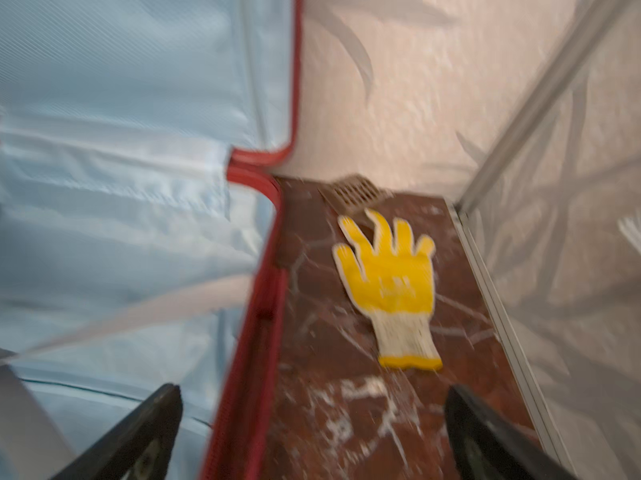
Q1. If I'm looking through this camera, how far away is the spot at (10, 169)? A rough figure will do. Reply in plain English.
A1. Roughly 30 centimeters from the viewpoint.

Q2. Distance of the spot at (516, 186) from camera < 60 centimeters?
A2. Yes.

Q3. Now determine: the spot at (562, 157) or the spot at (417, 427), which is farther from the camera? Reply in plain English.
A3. The spot at (562, 157) is further.

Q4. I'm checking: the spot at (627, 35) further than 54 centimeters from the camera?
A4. No.

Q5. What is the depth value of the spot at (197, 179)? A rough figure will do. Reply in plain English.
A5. Somewhere near 31 centimeters.

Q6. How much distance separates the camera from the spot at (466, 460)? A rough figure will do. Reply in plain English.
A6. About 8 centimeters.

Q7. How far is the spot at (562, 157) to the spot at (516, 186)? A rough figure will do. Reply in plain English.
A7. Straight line: 8 centimeters.

